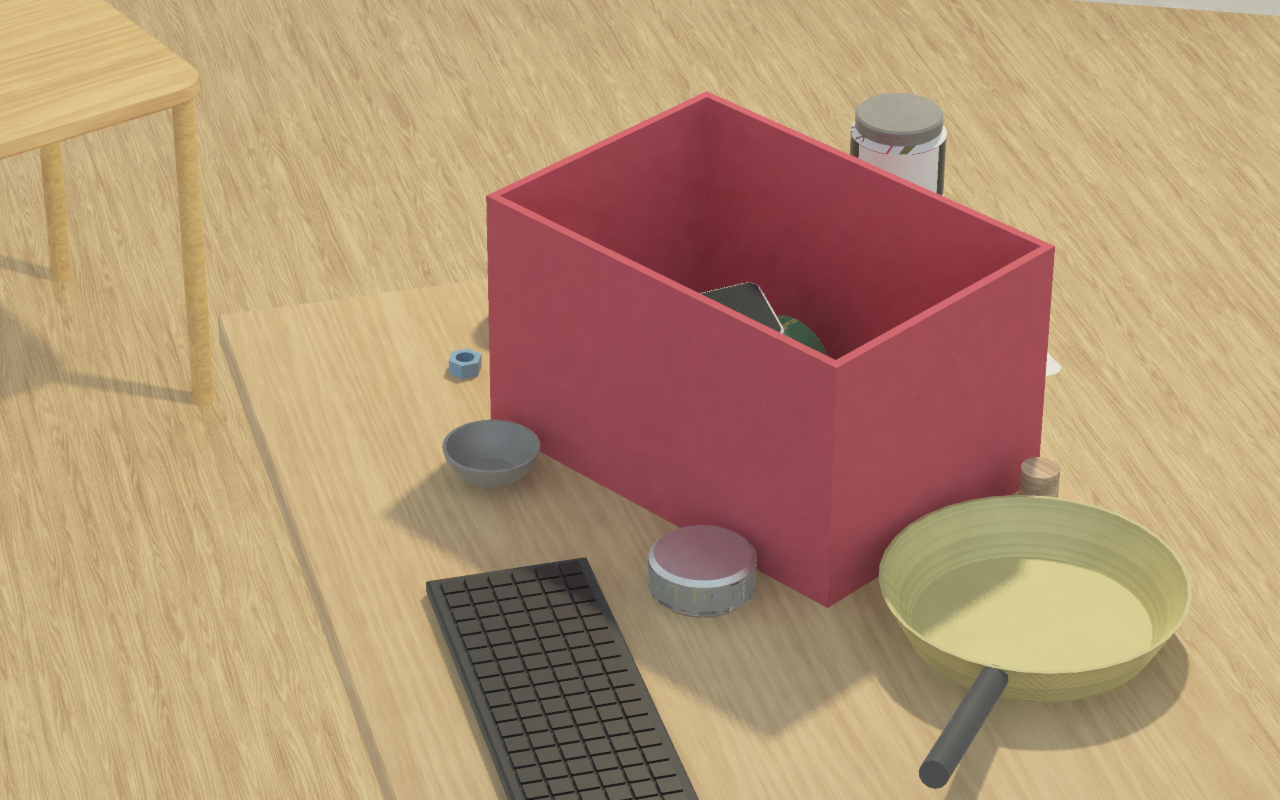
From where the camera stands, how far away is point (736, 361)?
284.8 cm

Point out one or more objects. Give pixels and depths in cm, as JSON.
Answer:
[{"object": "pan", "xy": [1029, 604], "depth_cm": 288.3}, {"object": "nut", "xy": [465, 363], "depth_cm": 316.7}]

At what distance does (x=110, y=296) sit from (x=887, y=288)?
205.5cm

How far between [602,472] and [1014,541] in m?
0.344

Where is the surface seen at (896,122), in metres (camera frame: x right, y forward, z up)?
(0.226, 3.256, 0.245)

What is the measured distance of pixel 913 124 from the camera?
325.3cm

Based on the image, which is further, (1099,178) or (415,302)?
(1099,178)

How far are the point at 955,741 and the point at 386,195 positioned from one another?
8.673ft

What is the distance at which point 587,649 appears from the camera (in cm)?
280.8

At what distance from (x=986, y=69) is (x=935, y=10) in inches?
8.20

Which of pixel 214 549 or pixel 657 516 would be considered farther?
pixel 214 549

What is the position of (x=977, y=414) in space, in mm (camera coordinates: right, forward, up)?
(268, 2937, -12)

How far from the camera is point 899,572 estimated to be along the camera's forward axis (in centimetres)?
287.7

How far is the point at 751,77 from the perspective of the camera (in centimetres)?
546.6

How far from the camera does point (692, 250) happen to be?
320.8 centimetres

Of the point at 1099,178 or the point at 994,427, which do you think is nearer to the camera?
the point at 994,427

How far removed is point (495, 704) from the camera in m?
2.748

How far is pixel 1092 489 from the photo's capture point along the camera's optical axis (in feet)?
14.858
